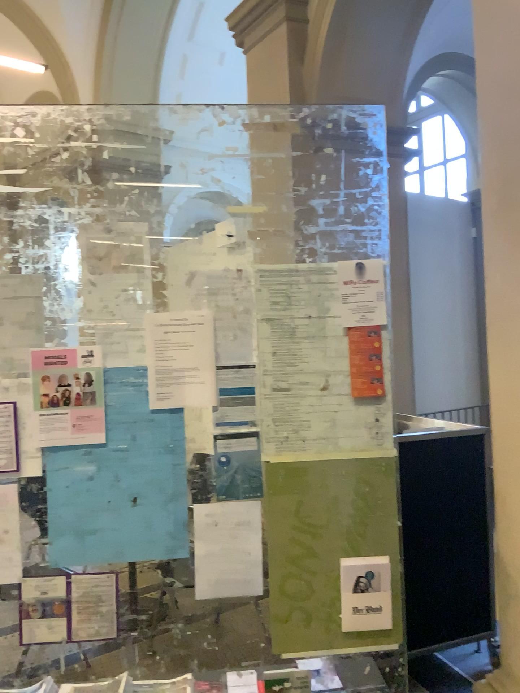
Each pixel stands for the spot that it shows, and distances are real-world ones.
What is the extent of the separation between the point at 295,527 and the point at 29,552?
82cm

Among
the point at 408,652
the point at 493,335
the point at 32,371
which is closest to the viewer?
the point at 32,371

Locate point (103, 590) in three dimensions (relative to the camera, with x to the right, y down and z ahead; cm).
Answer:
(-48, 77, 177)

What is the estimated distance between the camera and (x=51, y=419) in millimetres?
1738

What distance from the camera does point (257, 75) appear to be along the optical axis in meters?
4.61

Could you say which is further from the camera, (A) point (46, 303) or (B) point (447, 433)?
(B) point (447, 433)

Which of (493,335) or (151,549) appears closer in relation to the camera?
(151,549)

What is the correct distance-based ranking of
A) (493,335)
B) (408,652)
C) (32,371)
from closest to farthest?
(32,371)
(493,335)
(408,652)

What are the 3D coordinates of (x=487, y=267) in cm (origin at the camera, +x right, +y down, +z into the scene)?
(91, -28, 229)

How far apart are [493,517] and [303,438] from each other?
40.2 inches

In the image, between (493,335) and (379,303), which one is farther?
(493,335)

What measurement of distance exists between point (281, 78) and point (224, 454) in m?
3.29

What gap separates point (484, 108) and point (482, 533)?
77.4 inches

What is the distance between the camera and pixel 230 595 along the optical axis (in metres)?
1.81

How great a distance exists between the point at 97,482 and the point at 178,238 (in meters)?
0.79

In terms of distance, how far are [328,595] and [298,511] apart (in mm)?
284

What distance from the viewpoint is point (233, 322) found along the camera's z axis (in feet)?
5.98

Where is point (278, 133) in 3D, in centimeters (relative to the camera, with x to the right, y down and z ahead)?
(6, -66, 185)

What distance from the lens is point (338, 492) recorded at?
6.03ft

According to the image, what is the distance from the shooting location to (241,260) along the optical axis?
5.97ft

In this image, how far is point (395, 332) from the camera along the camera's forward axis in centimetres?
448

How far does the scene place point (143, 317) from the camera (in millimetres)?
1781

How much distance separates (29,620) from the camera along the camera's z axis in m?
1.74
